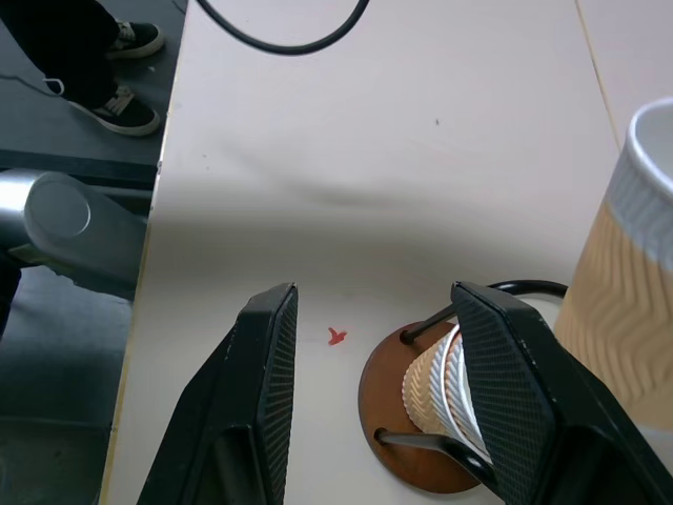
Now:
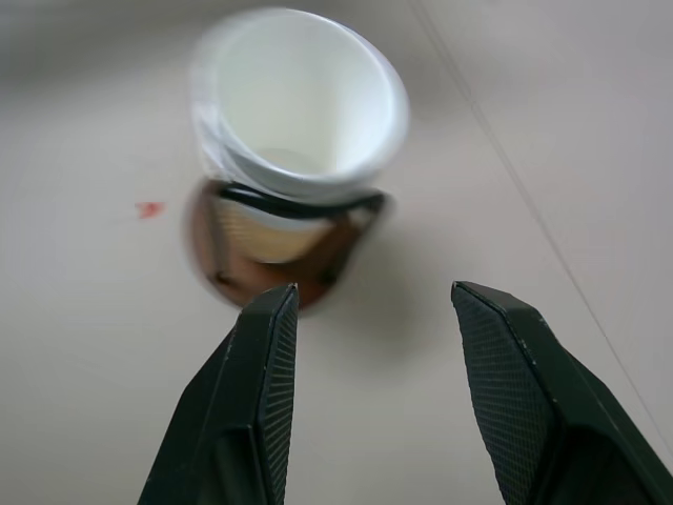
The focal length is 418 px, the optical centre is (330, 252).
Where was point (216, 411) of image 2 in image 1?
on the gripper
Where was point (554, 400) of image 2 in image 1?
on the gripper
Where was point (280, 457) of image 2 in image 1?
on the gripper
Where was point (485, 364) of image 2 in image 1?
on the gripper
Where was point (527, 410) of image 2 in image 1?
on the gripper
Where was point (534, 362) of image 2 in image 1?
on the gripper
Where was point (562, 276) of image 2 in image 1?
out of view
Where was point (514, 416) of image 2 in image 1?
on the gripper
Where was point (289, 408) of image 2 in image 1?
on the gripper
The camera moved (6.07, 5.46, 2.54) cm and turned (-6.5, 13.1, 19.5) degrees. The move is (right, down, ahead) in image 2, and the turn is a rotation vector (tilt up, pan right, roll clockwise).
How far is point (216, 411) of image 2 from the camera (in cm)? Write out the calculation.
In image 1: it moves with the camera, so can't triangulate
Depth ≈ 6.1 cm
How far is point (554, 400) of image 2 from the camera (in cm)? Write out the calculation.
In image 1: it moves with the camera, so can't triangulate
Depth ≈ 6.1 cm
